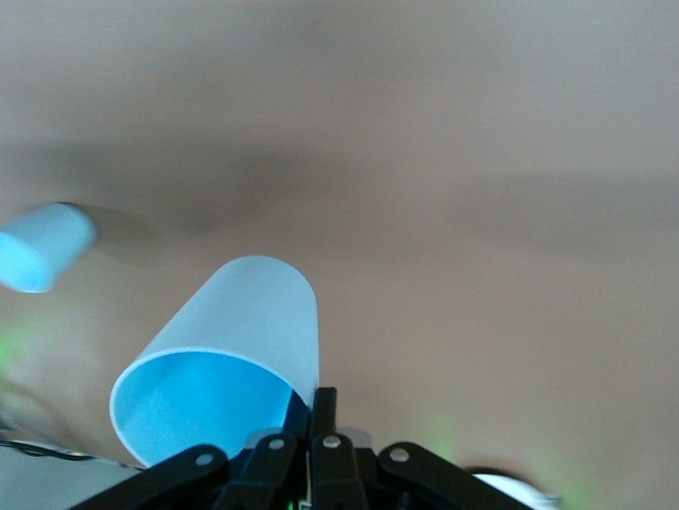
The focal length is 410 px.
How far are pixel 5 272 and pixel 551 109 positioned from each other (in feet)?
1.74

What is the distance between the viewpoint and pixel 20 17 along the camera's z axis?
351 millimetres

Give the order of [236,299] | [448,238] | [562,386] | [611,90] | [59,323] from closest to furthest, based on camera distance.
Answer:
[236,299]
[611,90]
[448,238]
[562,386]
[59,323]

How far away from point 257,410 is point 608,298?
0.34 metres

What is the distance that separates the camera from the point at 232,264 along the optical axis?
197 mm

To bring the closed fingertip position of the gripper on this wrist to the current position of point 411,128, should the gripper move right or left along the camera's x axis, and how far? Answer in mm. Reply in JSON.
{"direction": "right", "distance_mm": 66}

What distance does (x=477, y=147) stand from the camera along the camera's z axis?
0.33m

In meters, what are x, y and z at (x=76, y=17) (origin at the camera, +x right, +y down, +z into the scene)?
(-0.222, -0.200, 0.340)

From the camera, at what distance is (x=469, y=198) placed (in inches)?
13.85

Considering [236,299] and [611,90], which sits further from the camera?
[611,90]

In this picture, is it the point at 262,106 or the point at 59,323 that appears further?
the point at 59,323

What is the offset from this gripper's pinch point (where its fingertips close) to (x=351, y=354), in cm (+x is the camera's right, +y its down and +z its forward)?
(2.2, 5.9, 33.7)

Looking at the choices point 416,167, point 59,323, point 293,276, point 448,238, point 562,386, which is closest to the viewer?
point 293,276

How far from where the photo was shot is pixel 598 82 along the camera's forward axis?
28.2 cm

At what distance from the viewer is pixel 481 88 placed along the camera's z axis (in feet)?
0.99

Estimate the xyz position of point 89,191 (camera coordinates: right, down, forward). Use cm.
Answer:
(-27.7, -7.1, 44.6)

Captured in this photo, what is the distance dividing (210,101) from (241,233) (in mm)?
134

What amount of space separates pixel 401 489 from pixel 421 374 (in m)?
0.41

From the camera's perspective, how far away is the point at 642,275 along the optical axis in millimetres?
355

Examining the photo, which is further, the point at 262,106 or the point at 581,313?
the point at 581,313

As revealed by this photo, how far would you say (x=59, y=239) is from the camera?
43.1cm

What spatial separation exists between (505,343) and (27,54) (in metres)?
0.54

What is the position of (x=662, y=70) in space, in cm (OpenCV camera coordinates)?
(21.2, -12.3, 27.0)

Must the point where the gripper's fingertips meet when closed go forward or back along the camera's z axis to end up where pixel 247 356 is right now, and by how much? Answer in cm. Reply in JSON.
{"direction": "back", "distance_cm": 3.2}

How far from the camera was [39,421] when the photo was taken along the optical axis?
33.14 inches

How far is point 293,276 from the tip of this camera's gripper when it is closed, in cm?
6.1

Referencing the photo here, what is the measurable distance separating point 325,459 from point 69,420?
0.92m
